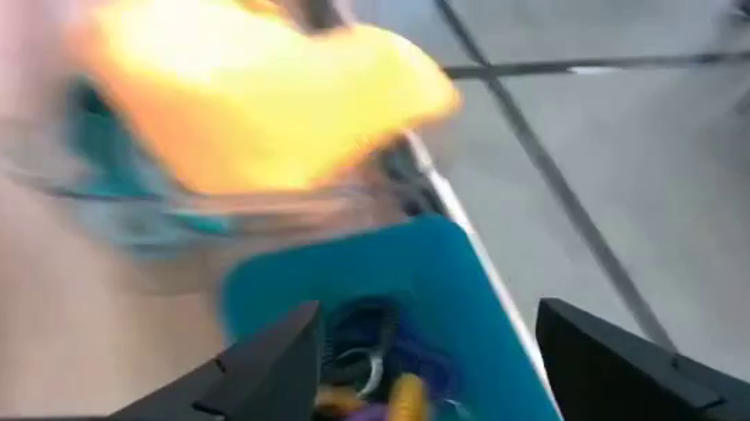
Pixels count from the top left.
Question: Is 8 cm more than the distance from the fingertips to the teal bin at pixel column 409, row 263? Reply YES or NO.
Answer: NO

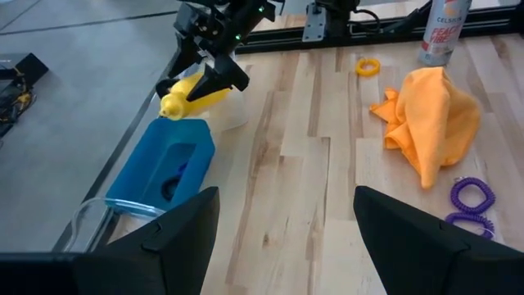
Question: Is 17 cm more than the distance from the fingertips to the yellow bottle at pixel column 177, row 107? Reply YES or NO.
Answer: NO

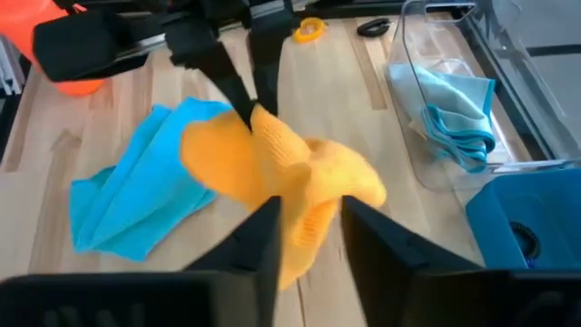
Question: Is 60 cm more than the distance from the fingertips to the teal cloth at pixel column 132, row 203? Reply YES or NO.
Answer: YES

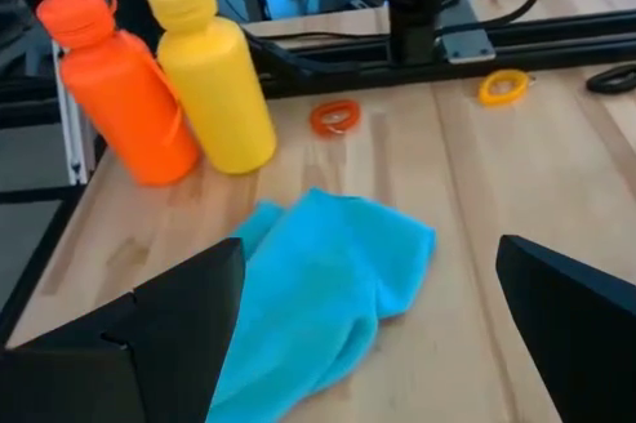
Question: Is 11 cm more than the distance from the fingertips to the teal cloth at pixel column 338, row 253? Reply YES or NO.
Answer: NO

